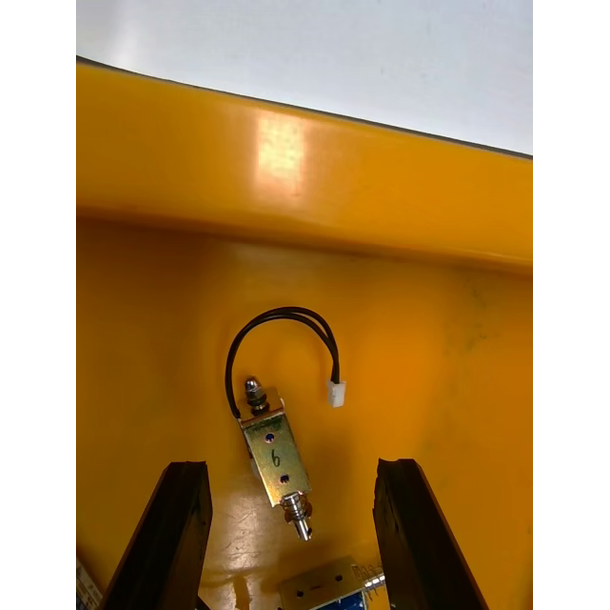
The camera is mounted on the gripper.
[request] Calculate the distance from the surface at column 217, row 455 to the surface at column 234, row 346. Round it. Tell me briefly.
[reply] That's roughly 0.04 metres.
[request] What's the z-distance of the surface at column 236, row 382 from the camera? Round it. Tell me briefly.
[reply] Looks like 0.12 metres.
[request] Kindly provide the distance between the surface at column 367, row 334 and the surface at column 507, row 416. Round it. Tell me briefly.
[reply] ~0.07 metres
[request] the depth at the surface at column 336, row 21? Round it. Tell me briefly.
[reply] 0.11 metres or so.
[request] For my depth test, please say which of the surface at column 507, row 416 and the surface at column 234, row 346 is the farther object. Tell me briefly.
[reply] Farther: the surface at column 507, row 416
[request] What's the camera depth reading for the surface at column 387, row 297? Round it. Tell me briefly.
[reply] About 0.13 metres.
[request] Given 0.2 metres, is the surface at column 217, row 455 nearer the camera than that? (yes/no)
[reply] yes
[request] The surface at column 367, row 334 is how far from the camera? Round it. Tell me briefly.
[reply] Depth: 0.13 metres.
